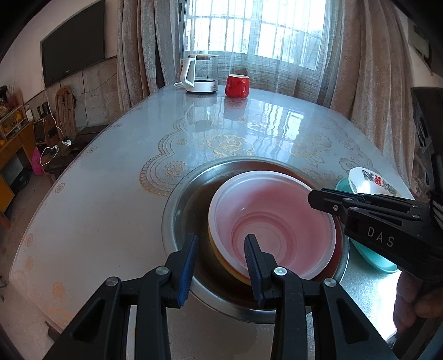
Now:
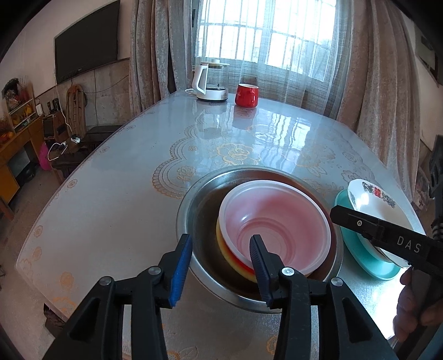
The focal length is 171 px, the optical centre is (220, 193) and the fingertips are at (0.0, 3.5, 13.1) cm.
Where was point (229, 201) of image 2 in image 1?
[221, 196]
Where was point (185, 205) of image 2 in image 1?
[171, 203]
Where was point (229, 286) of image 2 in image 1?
[225, 294]
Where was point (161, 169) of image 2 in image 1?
[148, 166]
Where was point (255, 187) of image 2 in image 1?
[250, 179]
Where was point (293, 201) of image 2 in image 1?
[291, 192]
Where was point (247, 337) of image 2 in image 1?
[246, 347]
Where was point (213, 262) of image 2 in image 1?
[207, 266]
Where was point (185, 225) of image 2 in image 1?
[172, 226]
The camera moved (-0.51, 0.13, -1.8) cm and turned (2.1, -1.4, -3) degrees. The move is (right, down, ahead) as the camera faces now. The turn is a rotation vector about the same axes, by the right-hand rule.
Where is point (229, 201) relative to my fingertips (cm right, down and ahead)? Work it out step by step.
Same point in image 1: (221, 196)
Lens distortion: small
Corrected for the turn = (221, 196) rotated by (-2.1, 1.4, 3) degrees = (225, 202)
Parallax in x = 225 - 229 = -4 px, too small to triangulate
Estimated depth: about 16.7 cm
Right of the camera = (x - centre x) * depth / focal length = (229 - 220) * 16.7 / 171 = 0.9 cm
Down from the camera = (y - centre y) * depth / focal length = (201 - 193) * 16.7 / 171 = 0.8 cm
From the fingertips = (right, down, depth) - fingertips = (0.9, 0.8, 16.7) - (0.0, 3.5, 13.1) = (0.9, -2.7, 3.6) cm
Between the fingers? no
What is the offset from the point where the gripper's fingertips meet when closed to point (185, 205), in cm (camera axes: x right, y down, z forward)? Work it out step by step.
Same point in image 1: (171, 203)
Lens distortion: small
Corrected for the turn = (171, 203) rotated by (-2.1, 1.4, 3) degrees = (175, 207)
Parallax in x = 175 - 185 = -10 px
Pixels from centre = 175 - 220 = -45 px
Depth = (focal length * move right - pixels from centre * move ahead) / parallax = (171 * (-0.51) - (-45) * (-1.8)) / (-10) = (-87.21 - 81) / (-10) = -168.21 / (-10) = 16.8 cm
Right of the camera = (x - centre x) * depth / focal length = (185 - 220) * 16.8 / 171 = -3.4 cm
Down from the camera = (y - centre y) * depth / focal length = (205 - 193) * 16.8 / 171 = 1.2 cm
From the fingertips = (right, down, depth) - fingertips = (-3.4, 1.2, 16.8) - (0.0, 3.5, 13.1) = (-3.4, -2.3, 3.7) cm
Between the fingers? no
